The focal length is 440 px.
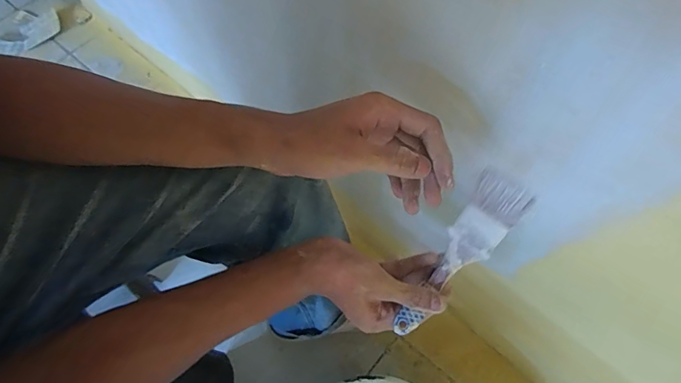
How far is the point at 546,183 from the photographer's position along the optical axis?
0.411m

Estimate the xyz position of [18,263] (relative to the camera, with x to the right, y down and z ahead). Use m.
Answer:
(-0.270, 0.060, 0.365)

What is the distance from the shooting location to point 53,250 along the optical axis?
37.2 cm

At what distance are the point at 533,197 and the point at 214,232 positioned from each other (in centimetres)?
31.9

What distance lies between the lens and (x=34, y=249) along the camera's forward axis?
14.57 inches

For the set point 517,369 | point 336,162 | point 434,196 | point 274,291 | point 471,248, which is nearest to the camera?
point 336,162

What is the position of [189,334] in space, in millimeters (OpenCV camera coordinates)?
(-130, 123, 377)

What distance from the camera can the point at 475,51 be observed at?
0.361 metres

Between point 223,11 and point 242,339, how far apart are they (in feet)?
2.011

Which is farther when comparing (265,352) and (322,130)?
(265,352)

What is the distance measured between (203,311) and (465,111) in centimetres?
30.5

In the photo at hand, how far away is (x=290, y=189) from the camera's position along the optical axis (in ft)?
1.427

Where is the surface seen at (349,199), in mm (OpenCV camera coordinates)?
(16, 14, 757)

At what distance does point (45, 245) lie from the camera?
0.372 metres

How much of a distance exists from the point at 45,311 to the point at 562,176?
0.468 m

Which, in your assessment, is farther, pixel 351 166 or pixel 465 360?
pixel 465 360

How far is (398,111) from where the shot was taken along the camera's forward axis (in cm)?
34.0

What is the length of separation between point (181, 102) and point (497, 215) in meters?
0.328

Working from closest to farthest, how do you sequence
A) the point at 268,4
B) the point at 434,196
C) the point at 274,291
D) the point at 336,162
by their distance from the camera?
the point at 336,162
the point at 434,196
the point at 274,291
the point at 268,4

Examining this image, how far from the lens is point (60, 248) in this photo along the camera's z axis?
0.373 metres

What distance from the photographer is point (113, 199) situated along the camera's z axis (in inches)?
15.07

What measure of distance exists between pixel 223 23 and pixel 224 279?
456 millimetres

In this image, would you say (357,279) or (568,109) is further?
(357,279)
